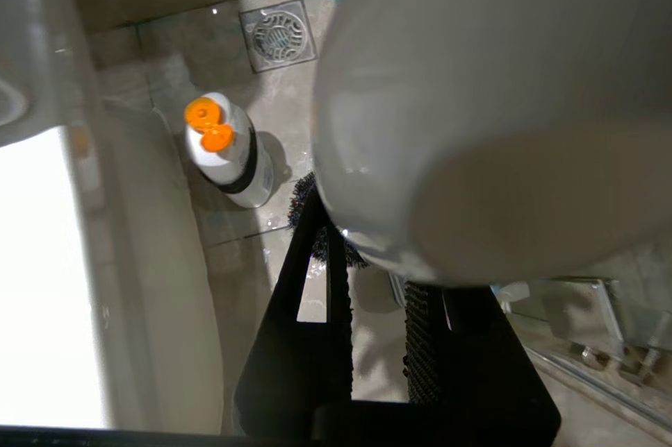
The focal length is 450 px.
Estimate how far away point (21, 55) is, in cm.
22.6
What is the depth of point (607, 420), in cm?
59.6
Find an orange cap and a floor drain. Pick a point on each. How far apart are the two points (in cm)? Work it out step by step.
Orange cap: pixel (217, 138), depth ≈ 37.5 cm
Floor drain: pixel (279, 34), depth ≈ 67.1 cm
Gap across the image ≈ 20.8 cm
Depth gap = 67.1 - 37.5 = 29.6 cm
Distance = √(gap across the image² + depth gap²) = √(20.8² + 29.6²) = 36.2 cm
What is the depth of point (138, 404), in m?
0.245
